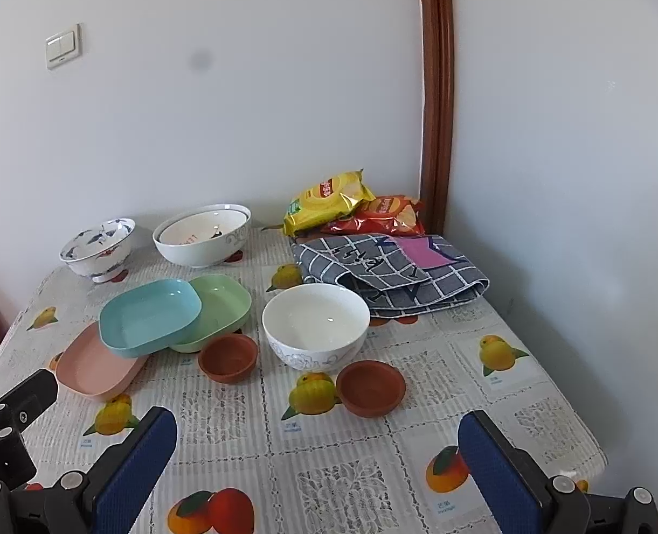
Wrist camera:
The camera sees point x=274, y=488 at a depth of 0.249 meters.
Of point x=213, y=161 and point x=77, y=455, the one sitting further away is point x=213, y=161.
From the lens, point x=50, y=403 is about 0.111 meters away.
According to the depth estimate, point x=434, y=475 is 0.256 meters from the camera.
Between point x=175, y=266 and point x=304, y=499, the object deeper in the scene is point x=175, y=266.
